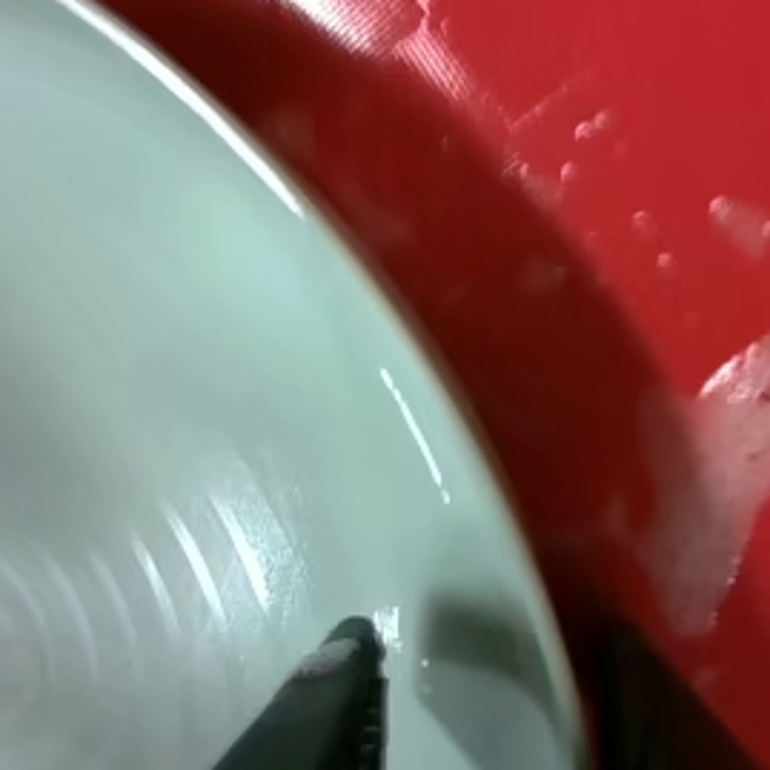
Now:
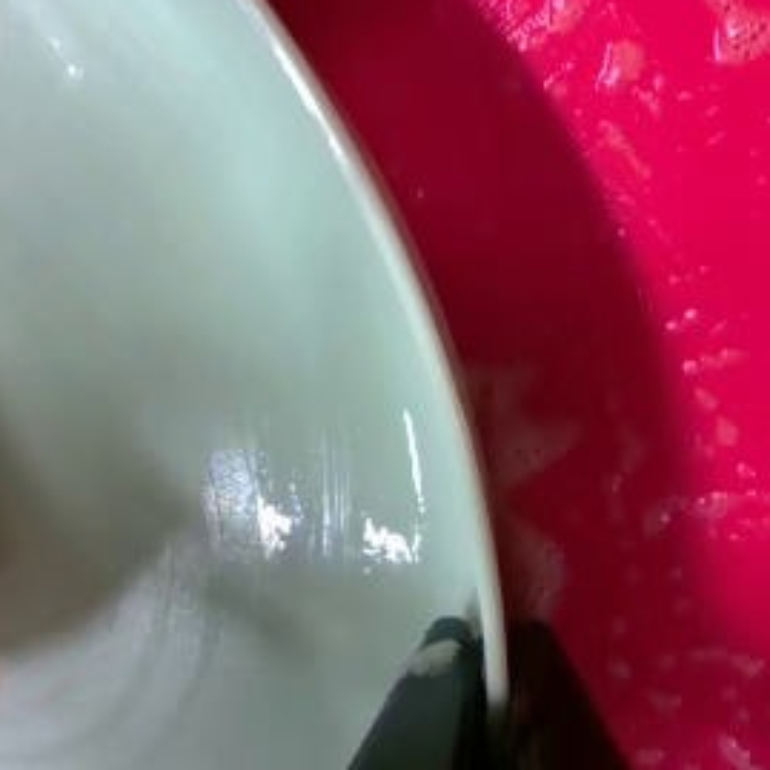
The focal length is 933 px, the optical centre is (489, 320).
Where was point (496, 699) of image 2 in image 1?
on the gripper
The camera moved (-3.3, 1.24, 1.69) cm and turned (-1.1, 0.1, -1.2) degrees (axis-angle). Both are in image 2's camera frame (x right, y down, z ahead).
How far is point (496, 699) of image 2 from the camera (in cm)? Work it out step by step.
Match in image 1: it moves with the camera, so can't triangulate
Estimated depth: about 8.3 cm
